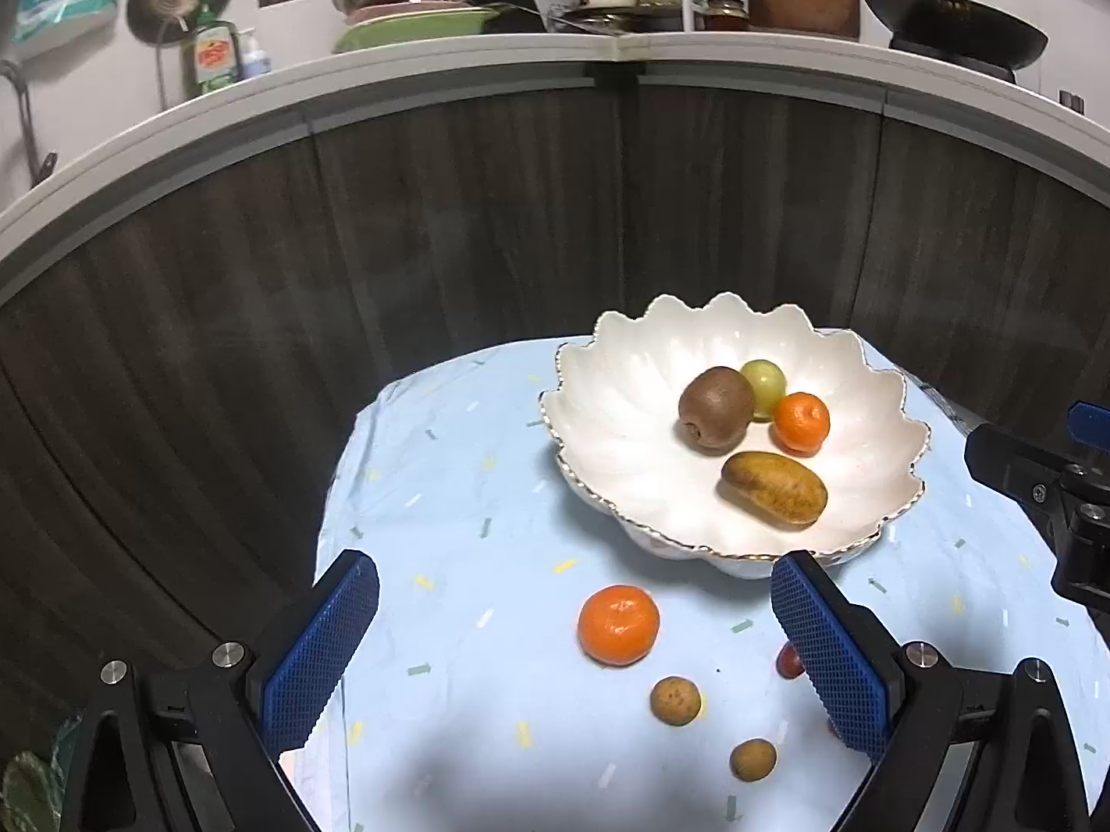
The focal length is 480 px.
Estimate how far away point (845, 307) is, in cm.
52.6
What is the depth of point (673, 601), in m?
0.28
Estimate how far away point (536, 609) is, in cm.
27.8
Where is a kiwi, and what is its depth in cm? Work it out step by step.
Position in the image: (716, 406)
Endpoints: (688, 437), (746, 379)
Size in pixels = √((746 − 688)² + (437 − 379)²) = 82 px
Physical size ≈ 6.2 cm
Distance from the camera = focal length × physical size ÷ size in pixels = 480 × 6.2 ÷ 82 = 36.3 cm
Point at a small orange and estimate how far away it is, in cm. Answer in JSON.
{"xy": [617, 628], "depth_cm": 23.6}
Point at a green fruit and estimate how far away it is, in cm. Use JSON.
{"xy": [768, 382], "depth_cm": 36.8}
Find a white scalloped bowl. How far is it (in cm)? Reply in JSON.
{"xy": [608, 413], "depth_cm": 38.9}
